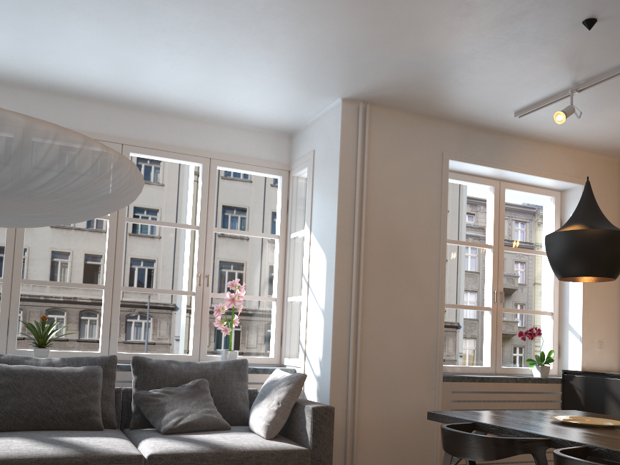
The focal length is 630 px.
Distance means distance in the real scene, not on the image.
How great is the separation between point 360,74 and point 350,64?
159mm

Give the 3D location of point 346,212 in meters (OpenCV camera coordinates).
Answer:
(0.26, -0.14, 4.57)

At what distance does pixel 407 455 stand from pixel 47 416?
2.49m

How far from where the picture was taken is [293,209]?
1847 cm

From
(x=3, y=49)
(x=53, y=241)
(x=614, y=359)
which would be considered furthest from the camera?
(x=53, y=241)

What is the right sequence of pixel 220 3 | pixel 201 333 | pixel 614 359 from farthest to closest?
1. pixel 614 359
2. pixel 201 333
3. pixel 220 3

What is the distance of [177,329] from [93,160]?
55710 mm

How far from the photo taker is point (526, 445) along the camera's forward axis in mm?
2549

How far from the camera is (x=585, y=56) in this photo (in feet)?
12.7

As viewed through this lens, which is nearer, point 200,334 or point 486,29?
point 486,29

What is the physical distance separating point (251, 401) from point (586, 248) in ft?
8.27

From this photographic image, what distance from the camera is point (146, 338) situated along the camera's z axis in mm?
55549

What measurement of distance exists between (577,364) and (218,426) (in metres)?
3.22

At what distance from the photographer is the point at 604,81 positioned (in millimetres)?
4109

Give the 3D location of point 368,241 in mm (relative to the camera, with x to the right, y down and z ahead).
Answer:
(424, 70, 4613)

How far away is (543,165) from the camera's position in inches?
213

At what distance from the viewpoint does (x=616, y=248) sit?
3081 millimetres

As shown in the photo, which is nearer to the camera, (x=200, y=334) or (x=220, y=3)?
(x=220, y=3)

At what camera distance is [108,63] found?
429 cm

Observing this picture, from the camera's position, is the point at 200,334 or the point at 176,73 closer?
the point at 176,73

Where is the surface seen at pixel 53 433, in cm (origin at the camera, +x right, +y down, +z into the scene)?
(-147, 115, 353)

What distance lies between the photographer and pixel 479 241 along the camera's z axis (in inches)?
2315

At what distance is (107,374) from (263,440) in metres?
1.15
